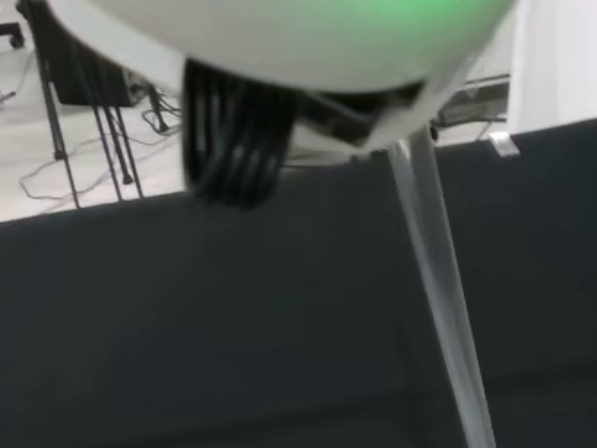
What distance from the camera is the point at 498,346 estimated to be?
59.6 centimetres

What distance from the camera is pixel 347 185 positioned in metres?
0.82

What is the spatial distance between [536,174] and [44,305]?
1.421 feet

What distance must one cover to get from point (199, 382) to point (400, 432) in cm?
14.6

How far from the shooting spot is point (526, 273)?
66.5cm

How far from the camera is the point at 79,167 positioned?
2.56 m

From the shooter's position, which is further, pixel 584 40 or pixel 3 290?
pixel 584 40

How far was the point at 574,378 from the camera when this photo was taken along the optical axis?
1.836 ft

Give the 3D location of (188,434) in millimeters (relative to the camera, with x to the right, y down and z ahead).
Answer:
(-70, 133, 561)

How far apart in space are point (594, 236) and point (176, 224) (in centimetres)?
35.4

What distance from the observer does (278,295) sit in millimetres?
682

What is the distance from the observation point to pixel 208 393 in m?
0.59

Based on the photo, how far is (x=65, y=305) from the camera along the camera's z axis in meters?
0.71

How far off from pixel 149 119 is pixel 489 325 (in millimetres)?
2517

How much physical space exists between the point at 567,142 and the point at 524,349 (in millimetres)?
309

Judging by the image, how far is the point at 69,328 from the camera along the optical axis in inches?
26.77

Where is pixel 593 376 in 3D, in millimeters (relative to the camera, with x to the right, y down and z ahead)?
(185, 96, 558)

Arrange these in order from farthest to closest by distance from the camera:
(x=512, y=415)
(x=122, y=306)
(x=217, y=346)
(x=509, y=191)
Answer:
(x=509, y=191)
(x=122, y=306)
(x=217, y=346)
(x=512, y=415)

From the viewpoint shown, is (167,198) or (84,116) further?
(84,116)

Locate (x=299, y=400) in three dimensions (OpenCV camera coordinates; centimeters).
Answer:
(0.0, 11.5, 57.5)

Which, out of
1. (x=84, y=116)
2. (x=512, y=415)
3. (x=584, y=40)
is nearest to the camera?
(x=512, y=415)

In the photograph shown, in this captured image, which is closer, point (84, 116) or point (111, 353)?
point (111, 353)

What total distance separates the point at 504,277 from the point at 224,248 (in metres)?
0.23
